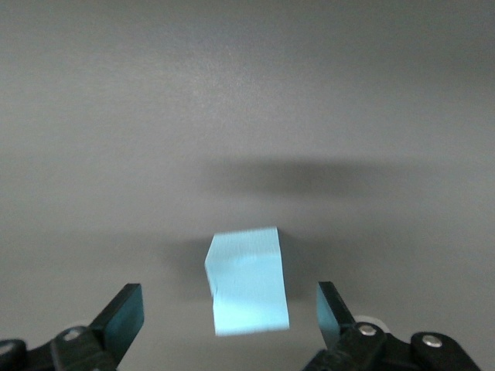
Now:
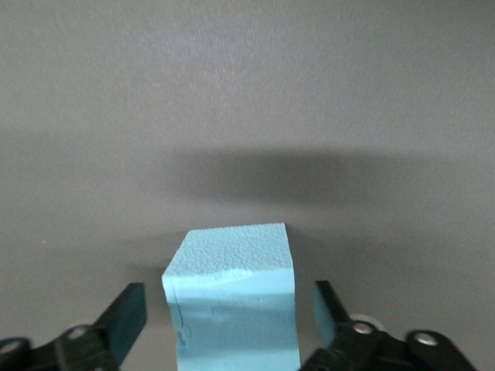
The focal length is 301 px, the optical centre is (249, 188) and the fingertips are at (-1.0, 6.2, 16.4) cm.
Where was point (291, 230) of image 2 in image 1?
[285, 232]
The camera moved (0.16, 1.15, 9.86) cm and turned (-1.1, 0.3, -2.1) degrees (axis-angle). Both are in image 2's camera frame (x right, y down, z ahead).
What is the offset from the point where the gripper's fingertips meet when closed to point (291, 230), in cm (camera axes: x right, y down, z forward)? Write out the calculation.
In image 1: (285, 232)
Lens distortion: small
Corrected for the turn = (285, 232) rotated by (1.1, -0.3, 2.1) degrees = (282, 227)
Disparity in x = 282 - 291 = -9 px, too small to triangulate
Depth ≈ 18.3 cm
Right of the camera = (x - centre x) × depth / focal length = (291 - 249) × 18.3 / 301 = 2.6 cm
Down from the camera = (y - centre y) × depth / focal length = (230 - 188) × 18.3 / 301 = 2.6 cm
From the fingertips = (right, down, depth) - fingertips = (2.6, 2.6, 18.3) - (-1.0, 6.2, 16.4) = (3.6, -3.6, 1.9) cm
Would the fingertips close on that exact spot? no
